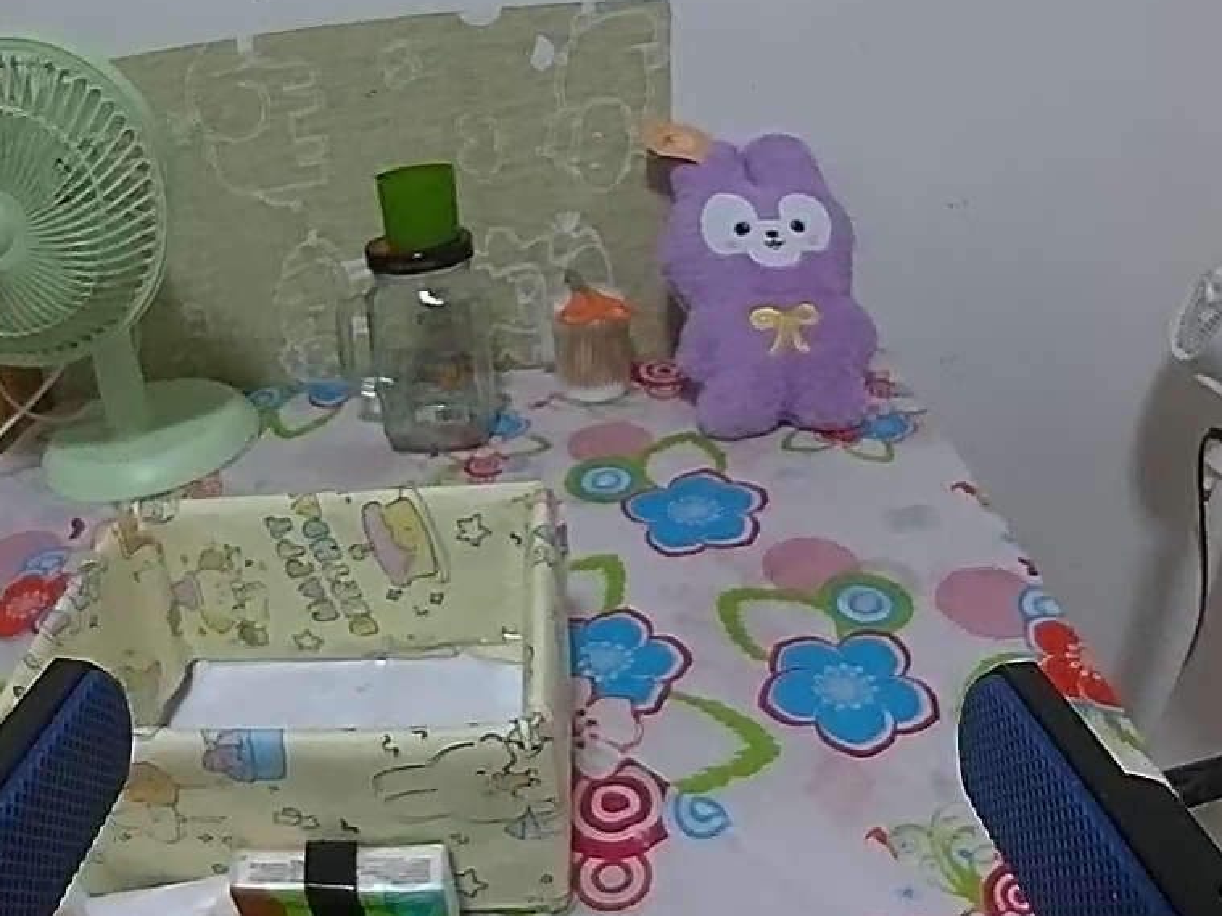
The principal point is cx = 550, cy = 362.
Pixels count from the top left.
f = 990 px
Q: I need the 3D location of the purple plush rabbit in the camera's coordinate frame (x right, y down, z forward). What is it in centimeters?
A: [14.1, -9.5, 65.7]
